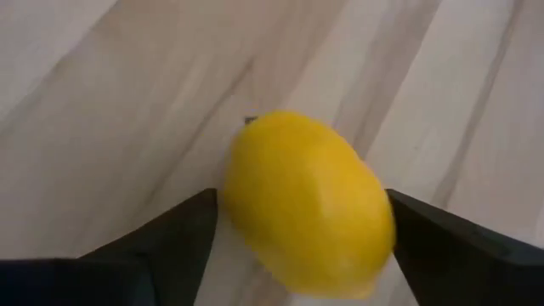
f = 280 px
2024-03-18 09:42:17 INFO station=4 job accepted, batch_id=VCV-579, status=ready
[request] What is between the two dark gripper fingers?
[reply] A rounded yellow object that looks like a lemon is between the gripper fingers.
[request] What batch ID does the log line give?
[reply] The batch ID is VCV-579.
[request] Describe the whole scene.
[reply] A rounded yellow object that looks like a lemon sits on a light surface with a wood-grain pattern. Dark gripper fingers reach in from the lower left and lower right, on either side of it. The picture is somewhat blurry.
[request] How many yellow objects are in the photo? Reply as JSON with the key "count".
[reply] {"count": 1}
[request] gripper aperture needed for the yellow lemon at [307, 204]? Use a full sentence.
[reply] The yellow lemon at [307, 204] is approximately 0.046 m in width.
